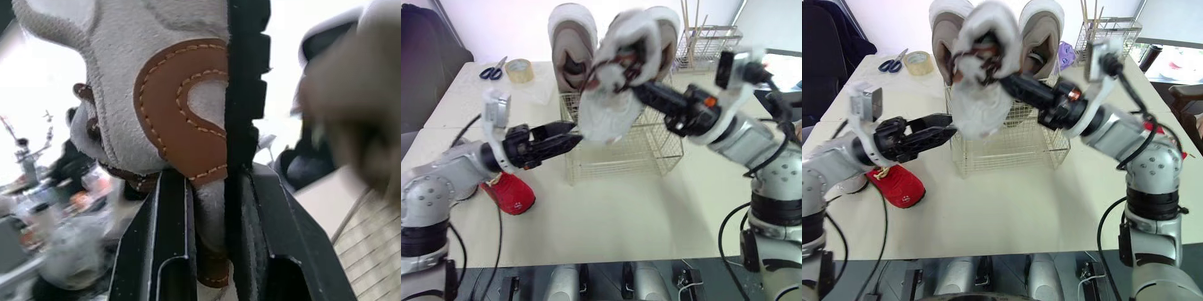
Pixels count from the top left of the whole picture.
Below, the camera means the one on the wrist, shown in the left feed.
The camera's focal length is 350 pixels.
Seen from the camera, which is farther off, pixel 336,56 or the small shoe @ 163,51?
pixel 336,56
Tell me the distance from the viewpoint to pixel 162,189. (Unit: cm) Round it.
7
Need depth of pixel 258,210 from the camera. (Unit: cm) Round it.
7
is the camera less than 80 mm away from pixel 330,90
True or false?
False
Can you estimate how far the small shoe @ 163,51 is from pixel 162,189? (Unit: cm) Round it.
3
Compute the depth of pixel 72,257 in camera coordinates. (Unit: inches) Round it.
13
